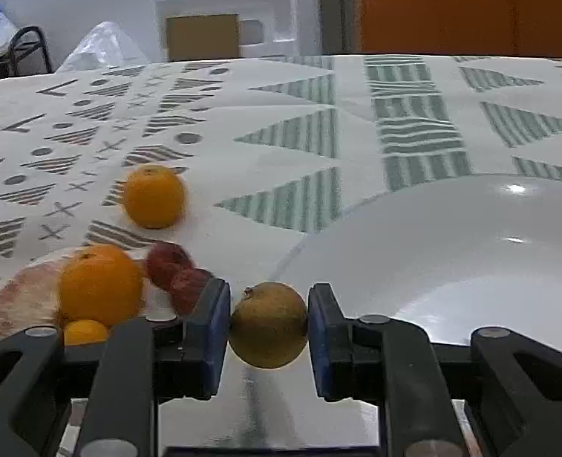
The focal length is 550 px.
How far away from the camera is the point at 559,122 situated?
0.373m

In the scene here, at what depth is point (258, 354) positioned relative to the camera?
0.129m

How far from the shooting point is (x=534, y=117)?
38.0 cm

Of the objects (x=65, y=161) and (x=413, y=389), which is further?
(x=65, y=161)

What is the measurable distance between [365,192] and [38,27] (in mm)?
1822

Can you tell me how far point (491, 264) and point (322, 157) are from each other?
148 millimetres

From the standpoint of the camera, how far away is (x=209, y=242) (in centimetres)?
30.3

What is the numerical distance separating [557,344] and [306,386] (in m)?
0.111

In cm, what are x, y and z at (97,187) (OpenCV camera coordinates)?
(-12.1, -2.5, 35.1)

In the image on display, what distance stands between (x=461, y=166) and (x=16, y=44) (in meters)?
1.892

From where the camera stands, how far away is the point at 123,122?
0.436 metres

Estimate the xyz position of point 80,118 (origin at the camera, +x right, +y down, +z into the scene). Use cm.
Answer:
(-17.6, -9.3, 45.6)

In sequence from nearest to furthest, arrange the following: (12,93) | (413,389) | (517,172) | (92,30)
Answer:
(413,389) < (517,172) < (12,93) < (92,30)

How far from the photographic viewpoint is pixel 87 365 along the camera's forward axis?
8.9 cm

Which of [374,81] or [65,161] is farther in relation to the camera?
[374,81]

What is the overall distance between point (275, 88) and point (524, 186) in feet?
0.859

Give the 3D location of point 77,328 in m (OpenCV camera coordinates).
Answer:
(-0.088, 0.045, 0.228)

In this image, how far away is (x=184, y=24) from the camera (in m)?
1.658

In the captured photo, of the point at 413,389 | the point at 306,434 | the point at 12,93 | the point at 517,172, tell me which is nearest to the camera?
the point at 413,389

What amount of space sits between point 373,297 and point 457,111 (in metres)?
0.219

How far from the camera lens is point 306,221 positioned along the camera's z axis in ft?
1.015

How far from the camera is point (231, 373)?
23.0 cm

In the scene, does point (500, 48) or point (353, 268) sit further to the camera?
point (500, 48)
